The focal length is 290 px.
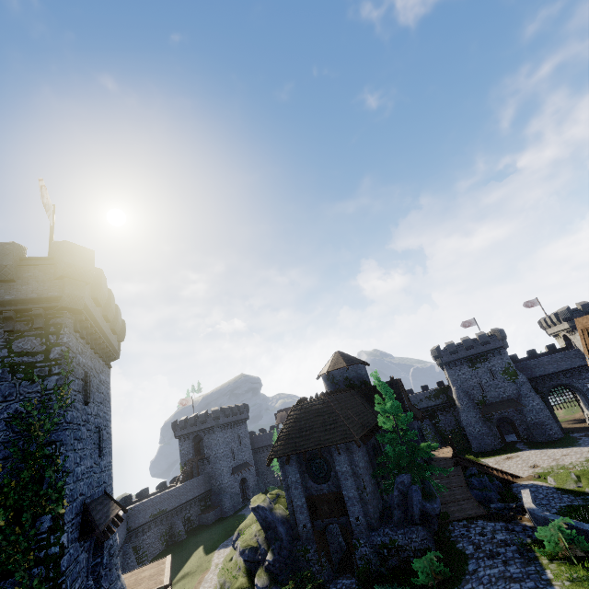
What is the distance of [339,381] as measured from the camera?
3359 cm

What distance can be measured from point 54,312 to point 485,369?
57.1 metres

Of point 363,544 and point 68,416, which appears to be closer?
point 68,416

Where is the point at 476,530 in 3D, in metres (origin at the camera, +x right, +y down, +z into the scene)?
(10.30, 13.38, 16.69)

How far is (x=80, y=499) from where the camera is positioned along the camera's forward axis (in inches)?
499

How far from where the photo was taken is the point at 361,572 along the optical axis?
698 inches

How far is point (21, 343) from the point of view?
1248cm

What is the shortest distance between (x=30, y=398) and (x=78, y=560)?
6.75m

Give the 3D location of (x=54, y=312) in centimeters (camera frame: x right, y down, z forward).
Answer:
(-1089, 82, 1338)

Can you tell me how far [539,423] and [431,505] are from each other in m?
39.8

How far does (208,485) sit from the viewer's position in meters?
52.2

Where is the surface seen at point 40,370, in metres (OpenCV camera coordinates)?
(-10.59, 3.17, 12.30)

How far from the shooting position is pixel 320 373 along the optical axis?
3606 cm

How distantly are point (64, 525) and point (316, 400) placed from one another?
53.2ft

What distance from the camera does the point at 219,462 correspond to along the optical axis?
5319 cm

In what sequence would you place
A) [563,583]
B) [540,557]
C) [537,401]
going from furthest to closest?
[537,401] > [540,557] > [563,583]

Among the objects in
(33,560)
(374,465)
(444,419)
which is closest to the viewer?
(33,560)

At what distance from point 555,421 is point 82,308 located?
6374cm

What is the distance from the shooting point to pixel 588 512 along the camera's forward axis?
62.8 ft

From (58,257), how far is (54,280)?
1.13 metres

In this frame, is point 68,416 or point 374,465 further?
point 374,465

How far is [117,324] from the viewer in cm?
2052

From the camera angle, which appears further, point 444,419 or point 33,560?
point 444,419
